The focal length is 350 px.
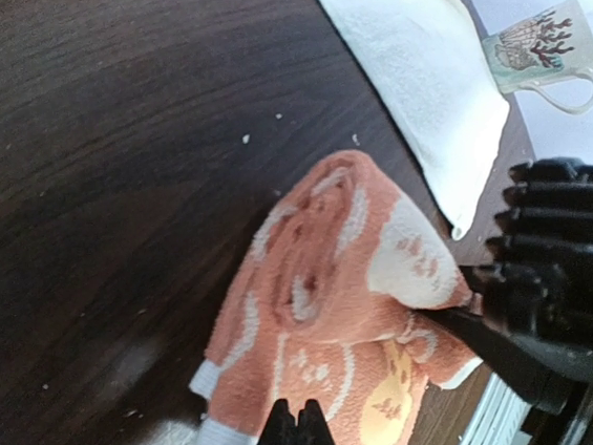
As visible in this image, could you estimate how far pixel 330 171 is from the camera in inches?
4.79

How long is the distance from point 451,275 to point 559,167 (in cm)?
8.3

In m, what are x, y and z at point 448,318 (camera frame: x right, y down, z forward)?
(0.062, 0.039, 0.131)

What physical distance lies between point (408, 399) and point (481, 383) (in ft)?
0.500

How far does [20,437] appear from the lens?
0.073 metres

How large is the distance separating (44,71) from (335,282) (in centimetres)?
12.1

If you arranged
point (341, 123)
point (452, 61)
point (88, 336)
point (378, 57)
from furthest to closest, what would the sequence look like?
point (452, 61), point (378, 57), point (341, 123), point (88, 336)

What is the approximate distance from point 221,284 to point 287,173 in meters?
0.055

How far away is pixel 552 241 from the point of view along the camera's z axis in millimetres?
43

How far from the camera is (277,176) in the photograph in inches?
5.81

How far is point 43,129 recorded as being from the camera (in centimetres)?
9.2

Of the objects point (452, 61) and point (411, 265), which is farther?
point (452, 61)

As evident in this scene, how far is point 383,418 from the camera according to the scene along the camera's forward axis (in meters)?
0.143

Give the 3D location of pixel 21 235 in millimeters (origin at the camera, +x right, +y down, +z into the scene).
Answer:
(-84, 3, 85)

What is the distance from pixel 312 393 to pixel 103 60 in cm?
14.6

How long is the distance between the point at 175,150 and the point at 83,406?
0.309ft

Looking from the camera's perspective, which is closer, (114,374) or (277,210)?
(114,374)

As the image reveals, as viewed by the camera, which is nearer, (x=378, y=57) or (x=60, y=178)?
(x=60, y=178)

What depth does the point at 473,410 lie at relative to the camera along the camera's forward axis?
244mm

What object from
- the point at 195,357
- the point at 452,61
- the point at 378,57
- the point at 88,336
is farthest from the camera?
the point at 452,61

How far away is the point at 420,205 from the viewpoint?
214 mm

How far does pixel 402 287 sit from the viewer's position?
0.118m

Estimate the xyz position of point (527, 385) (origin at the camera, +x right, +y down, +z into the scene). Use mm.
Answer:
(77, 54, 92)
